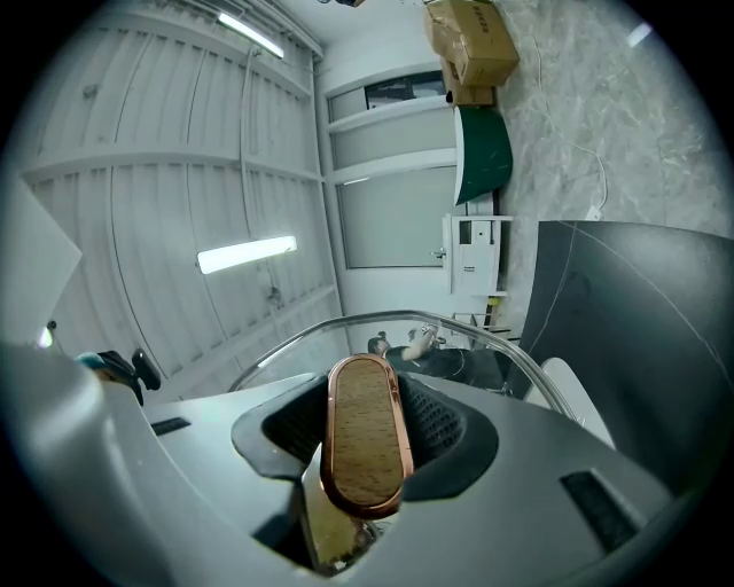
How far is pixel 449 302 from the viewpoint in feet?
8.761

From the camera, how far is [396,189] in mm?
2529

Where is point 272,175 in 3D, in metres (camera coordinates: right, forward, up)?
(-1.296, 1.968, 1.566)

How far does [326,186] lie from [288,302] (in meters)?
2.130

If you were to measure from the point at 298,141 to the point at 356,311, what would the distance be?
10.712 ft

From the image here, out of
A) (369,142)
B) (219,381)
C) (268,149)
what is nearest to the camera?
(219,381)

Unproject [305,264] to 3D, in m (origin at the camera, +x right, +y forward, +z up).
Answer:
(-0.987, 2.711, 0.411)

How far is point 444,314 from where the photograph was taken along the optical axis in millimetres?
2759

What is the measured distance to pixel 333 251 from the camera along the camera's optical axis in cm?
324.1

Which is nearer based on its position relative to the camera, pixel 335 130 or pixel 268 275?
pixel 268 275

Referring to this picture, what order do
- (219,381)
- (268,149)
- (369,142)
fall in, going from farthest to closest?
(369,142)
(268,149)
(219,381)

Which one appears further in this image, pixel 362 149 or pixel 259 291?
pixel 362 149

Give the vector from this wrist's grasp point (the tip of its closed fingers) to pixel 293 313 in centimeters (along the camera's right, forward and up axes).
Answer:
(-98.9, 213.0, -27.2)

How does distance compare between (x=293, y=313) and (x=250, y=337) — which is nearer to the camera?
(x=250, y=337)

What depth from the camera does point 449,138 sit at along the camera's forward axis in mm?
1934

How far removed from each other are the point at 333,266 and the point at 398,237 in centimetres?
125.4

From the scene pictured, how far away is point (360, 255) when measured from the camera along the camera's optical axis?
10.294 feet

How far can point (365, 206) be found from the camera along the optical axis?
280.8 centimetres

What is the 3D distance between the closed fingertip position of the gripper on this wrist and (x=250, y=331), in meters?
2.109

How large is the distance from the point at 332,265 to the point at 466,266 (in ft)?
7.083

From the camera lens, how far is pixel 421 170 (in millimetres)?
2287

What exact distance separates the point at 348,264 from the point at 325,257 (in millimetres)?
470

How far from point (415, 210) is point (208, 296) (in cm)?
291.0

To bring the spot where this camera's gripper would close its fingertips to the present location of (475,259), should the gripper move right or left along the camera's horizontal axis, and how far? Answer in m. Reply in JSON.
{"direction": "right", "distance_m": 1.314}

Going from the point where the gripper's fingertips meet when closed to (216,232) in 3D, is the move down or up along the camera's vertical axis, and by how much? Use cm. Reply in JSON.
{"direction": "up", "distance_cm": 64.1}

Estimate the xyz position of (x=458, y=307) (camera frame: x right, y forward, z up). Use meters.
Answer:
(1.476, 2.605, -0.295)

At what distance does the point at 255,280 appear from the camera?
1.874 metres
